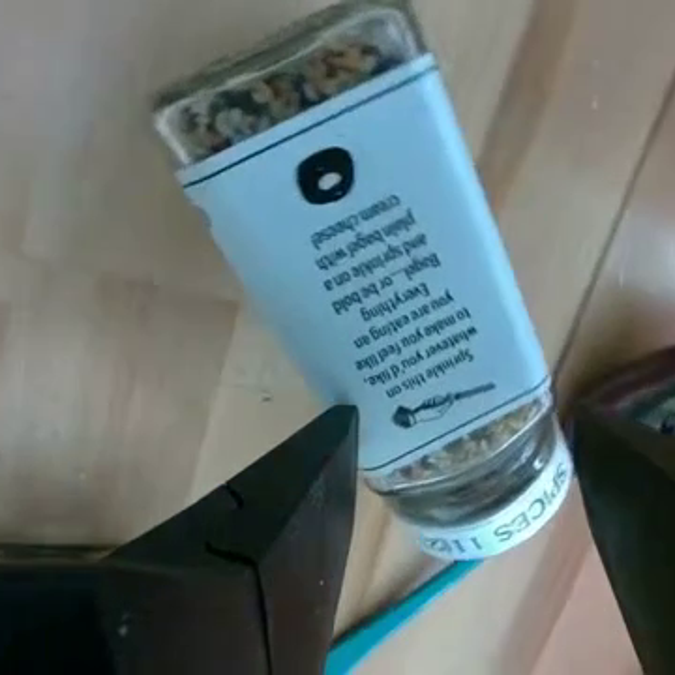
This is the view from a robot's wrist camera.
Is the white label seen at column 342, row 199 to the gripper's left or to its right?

Left

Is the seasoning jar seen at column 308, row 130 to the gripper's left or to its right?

Left

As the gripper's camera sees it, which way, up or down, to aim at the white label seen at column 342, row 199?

Up

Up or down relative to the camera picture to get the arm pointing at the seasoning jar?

Up

